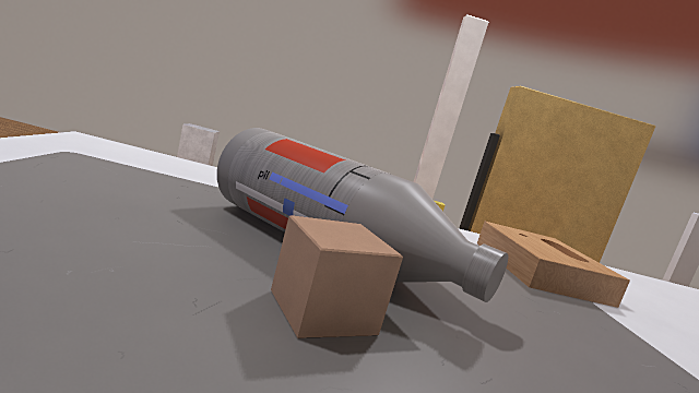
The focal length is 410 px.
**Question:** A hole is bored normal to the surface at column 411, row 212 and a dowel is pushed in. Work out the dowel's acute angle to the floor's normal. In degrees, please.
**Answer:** 49

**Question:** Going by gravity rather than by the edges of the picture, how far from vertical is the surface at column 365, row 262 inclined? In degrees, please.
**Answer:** 0

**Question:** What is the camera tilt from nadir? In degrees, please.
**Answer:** 79

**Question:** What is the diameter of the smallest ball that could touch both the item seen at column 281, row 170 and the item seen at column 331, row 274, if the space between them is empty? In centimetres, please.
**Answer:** 1

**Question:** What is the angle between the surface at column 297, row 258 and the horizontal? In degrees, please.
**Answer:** 90

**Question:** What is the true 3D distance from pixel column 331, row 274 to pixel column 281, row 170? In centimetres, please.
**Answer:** 13

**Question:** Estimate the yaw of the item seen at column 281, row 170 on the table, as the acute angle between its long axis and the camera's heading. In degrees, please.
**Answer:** 55

